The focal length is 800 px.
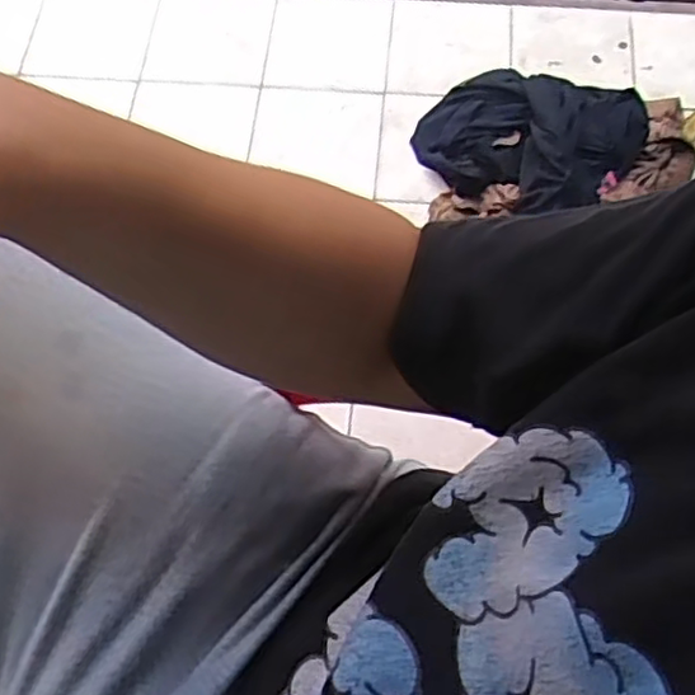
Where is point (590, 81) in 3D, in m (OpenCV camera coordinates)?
(0.399, -0.436, 1.267)

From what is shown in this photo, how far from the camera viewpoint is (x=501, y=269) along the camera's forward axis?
0.347 metres

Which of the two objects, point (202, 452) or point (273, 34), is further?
point (273, 34)

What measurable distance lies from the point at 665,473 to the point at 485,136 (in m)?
0.981

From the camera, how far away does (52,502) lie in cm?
43.7

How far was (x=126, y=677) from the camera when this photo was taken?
17.15 inches

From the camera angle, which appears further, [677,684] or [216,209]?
[216,209]

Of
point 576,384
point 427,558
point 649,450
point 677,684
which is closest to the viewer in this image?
point 677,684

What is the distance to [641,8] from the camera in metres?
1.340

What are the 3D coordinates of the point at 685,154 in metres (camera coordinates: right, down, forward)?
(0.513, -0.292, 1.167)

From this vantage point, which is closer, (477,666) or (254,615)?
(477,666)

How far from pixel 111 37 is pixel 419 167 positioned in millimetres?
607

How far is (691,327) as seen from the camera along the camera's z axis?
0.874ft

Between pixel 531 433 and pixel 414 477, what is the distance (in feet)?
0.754

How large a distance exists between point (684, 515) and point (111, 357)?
31.0 cm

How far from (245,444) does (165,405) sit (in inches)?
1.93

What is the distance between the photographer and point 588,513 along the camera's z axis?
283 mm

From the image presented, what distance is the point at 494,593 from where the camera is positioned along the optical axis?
0.315 meters

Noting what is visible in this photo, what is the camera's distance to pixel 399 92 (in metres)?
1.276

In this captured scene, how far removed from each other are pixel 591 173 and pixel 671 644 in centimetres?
101.7

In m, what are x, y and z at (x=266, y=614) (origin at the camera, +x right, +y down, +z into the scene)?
(-0.043, 0.142, 0.444)

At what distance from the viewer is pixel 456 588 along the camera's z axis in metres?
0.327

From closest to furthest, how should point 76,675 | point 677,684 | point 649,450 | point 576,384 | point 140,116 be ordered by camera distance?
point 677,684 → point 649,450 → point 576,384 → point 76,675 → point 140,116
